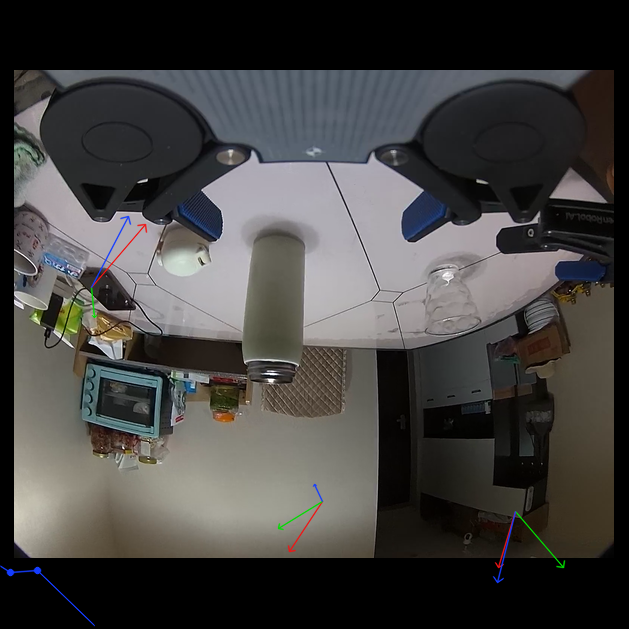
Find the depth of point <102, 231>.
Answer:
28.5 centimeters.
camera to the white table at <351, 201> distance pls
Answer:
26.7 centimeters.
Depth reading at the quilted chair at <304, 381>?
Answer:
135.5 centimeters.
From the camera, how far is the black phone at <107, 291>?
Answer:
42.3 centimeters.
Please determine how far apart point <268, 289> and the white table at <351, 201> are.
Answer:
12.5 centimeters.
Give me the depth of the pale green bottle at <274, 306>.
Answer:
28.4 centimeters.
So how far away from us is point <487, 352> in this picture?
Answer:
207.9 centimeters.
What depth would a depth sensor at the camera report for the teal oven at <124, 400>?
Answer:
103.2 centimeters.
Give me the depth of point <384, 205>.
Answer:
26.9 centimeters.
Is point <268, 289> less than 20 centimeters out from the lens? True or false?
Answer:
False.
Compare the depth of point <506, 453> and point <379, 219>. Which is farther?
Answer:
Point <506, 453>.
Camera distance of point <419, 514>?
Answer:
243.8 centimeters.
